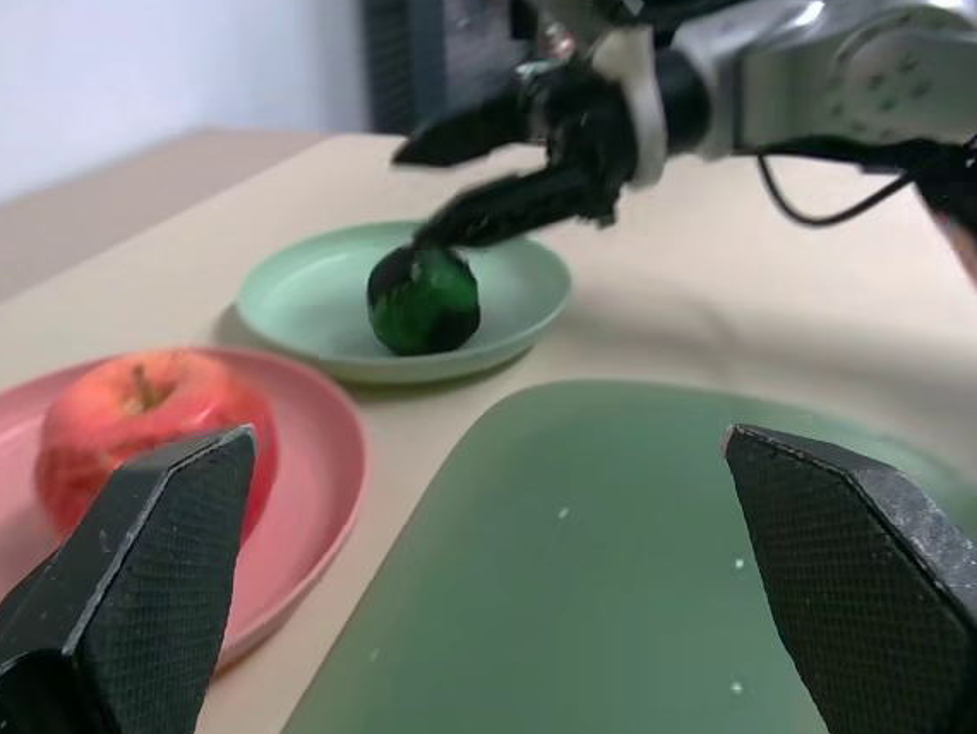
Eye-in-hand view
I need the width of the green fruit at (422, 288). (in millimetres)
54 millimetres
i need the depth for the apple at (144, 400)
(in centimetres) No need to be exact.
22 centimetres
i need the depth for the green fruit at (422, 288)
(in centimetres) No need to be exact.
33 centimetres
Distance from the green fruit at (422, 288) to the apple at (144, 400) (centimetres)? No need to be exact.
15 centimetres
